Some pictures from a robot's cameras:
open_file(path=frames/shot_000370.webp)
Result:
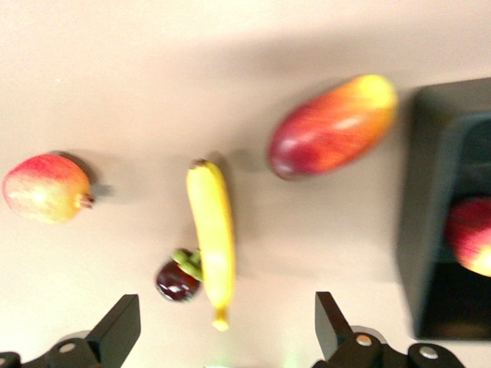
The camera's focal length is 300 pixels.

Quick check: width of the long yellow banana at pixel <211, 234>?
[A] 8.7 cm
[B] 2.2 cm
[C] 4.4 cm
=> [C] 4.4 cm
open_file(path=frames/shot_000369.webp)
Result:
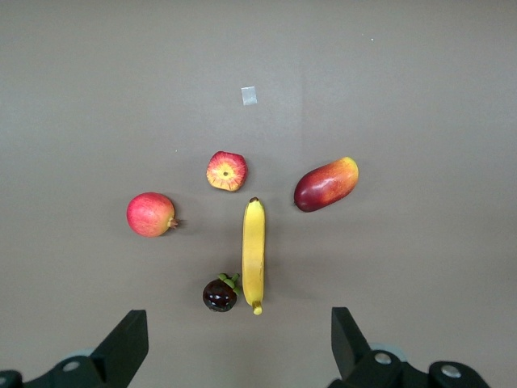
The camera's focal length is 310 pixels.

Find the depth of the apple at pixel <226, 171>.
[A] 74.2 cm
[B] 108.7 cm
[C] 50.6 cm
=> [C] 50.6 cm
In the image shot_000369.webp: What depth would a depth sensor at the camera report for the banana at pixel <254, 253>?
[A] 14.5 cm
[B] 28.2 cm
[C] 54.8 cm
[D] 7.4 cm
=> [C] 54.8 cm
